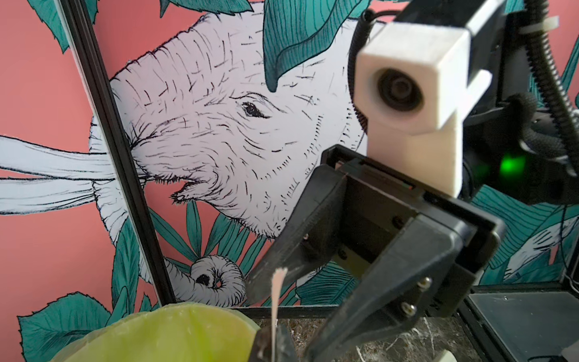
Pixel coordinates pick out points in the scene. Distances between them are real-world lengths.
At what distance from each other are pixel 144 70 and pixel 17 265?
1.287 feet

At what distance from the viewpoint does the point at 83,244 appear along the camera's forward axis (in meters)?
0.494

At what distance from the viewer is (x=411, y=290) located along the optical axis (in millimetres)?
139

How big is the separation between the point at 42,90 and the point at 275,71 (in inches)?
16.44

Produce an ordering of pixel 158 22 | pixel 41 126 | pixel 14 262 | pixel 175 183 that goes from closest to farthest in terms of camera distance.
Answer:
pixel 14 262 → pixel 41 126 → pixel 158 22 → pixel 175 183

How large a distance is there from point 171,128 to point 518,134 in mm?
577

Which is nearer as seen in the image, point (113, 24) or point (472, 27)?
point (472, 27)

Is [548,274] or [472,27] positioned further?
[548,274]

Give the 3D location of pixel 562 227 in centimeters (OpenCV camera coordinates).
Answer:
(60.2, 9.7, 64.5)

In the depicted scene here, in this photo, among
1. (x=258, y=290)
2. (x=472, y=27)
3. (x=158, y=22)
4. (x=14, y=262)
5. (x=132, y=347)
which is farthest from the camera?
(x=158, y=22)

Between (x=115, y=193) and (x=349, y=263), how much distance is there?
60.4cm

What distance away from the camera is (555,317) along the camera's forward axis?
0.624 m

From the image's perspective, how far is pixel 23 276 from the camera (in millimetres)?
381

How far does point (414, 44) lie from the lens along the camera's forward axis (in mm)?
100

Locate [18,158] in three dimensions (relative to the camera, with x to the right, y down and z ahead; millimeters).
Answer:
(-431, -34, 392)

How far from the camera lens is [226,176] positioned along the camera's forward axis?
61.6 centimetres

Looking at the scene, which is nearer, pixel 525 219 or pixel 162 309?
pixel 162 309

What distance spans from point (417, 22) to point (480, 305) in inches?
30.24

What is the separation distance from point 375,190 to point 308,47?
0.434 m

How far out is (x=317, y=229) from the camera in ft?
0.540

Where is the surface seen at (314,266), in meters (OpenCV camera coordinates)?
(0.015, 0.051, 0.169)

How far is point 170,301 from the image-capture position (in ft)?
2.398

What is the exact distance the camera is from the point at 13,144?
15.19 inches
